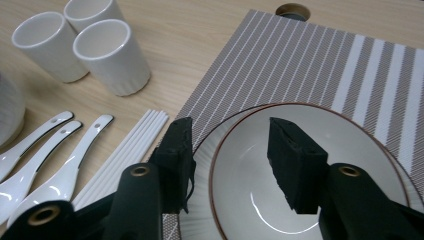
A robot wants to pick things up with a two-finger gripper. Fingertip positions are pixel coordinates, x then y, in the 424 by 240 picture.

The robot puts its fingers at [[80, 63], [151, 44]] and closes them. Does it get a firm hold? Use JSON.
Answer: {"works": true}

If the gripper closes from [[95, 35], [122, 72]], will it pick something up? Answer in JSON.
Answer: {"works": false, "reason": "finger_hits_object"}

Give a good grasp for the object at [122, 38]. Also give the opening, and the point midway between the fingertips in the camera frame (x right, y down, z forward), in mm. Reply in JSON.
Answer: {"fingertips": [[81, 77], [147, 41]], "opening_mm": 85, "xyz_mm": [-112, -71, 253]}

